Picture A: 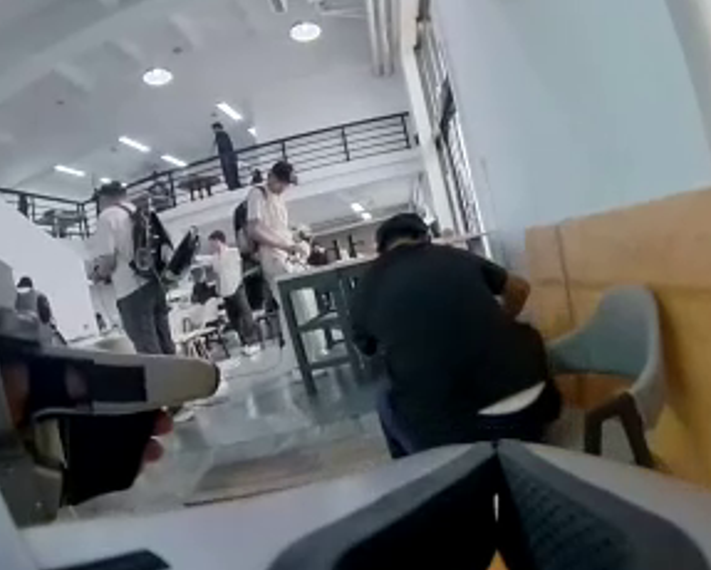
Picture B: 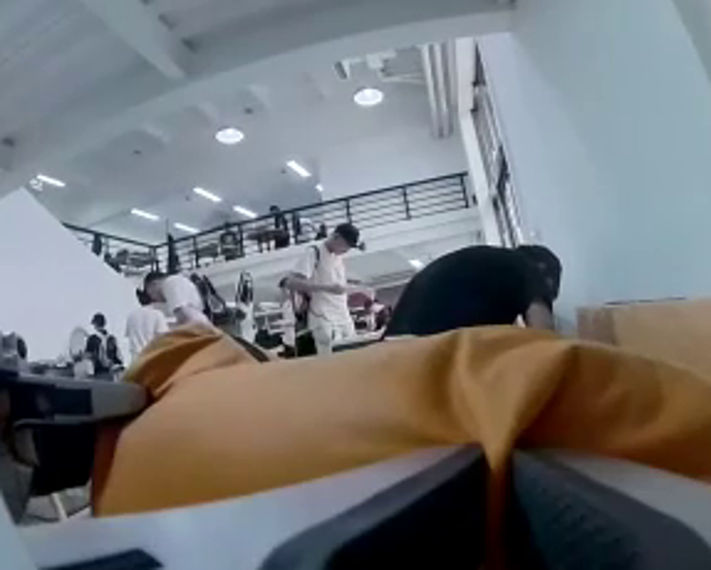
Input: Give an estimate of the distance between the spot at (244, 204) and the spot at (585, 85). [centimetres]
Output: 464.8 centimeters.
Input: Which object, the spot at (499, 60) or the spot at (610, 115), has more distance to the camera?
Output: The spot at (499, 60).
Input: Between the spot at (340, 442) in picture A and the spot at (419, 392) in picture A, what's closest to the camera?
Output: The spot at (419, 392) in picture A.
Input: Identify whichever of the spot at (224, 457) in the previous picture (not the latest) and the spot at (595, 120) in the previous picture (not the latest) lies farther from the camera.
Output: The spot at (224, 457) in the previous picture (not the latest).
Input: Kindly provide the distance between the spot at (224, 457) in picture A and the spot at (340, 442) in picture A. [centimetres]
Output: 67.2 centimeters.
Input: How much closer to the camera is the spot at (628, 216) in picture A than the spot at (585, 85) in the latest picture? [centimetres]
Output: 24.8 centimeters.
